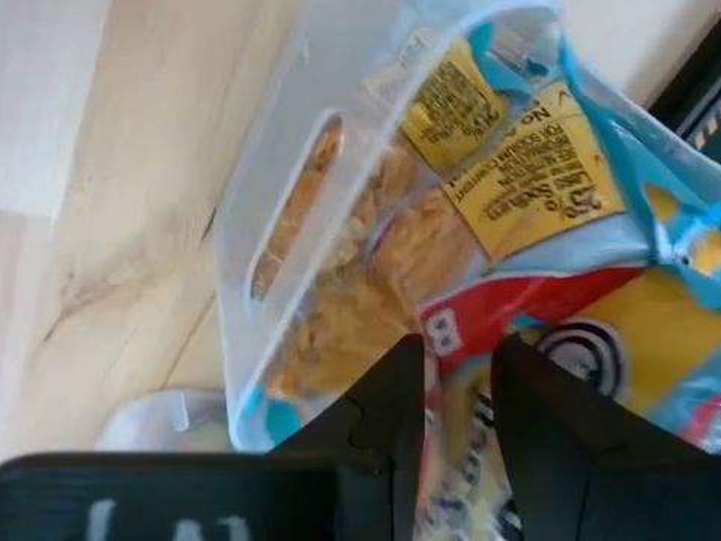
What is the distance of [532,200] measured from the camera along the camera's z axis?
4.22 inches

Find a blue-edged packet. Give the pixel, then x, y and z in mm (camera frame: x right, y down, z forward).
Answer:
[588,361], at (48, 19, 98)

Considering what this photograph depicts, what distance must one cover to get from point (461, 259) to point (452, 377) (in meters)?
0.03

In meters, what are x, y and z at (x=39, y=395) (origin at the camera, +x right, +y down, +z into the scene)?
(-0.131, 0.051, 0.214)

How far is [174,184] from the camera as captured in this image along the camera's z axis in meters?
0.17

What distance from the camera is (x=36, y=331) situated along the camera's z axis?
0.633 feet

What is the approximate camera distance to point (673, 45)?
0.21 m

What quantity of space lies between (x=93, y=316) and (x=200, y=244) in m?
0.05

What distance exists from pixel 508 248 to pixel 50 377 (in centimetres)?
19.5

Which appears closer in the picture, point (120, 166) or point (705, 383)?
point (705, 383)

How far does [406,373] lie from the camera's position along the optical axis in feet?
0.28

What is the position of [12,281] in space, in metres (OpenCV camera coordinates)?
(-0.115, 0.004, 0.176)

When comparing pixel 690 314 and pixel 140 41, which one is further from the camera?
pixel 140 41

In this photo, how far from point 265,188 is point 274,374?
6.1 centimetres

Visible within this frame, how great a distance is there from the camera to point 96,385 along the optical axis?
22.3 cm

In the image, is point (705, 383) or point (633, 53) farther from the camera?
point (633, 53)

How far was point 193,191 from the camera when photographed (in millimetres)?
177

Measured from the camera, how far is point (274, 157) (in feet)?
0.53
